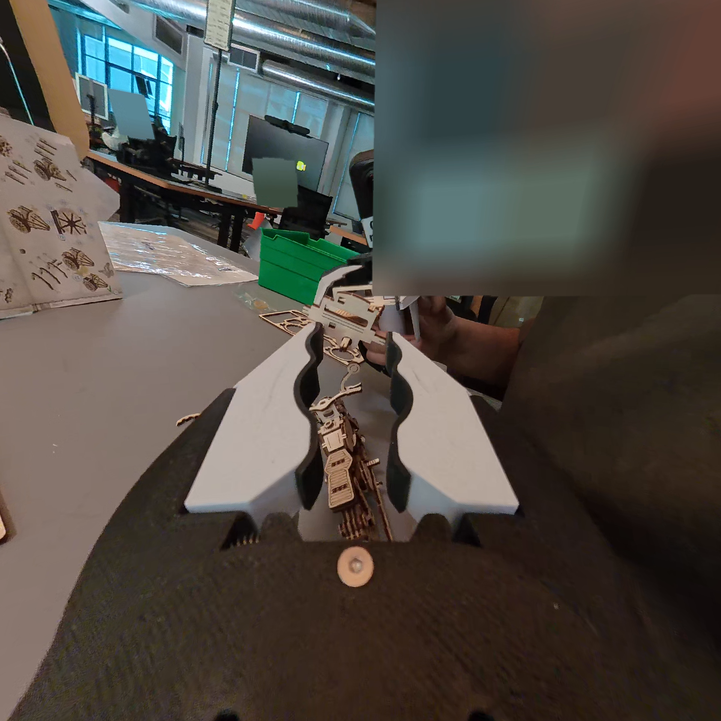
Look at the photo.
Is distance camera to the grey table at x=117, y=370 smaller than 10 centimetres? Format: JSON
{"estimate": false}
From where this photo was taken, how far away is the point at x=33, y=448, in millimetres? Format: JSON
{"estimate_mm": 175}
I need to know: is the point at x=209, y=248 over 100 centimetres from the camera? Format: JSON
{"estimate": false}
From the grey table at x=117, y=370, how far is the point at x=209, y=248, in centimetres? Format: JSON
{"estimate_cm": 54.6}
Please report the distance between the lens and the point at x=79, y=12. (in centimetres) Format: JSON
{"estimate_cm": 477.8}
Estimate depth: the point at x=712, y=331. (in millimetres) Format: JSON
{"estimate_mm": 152}
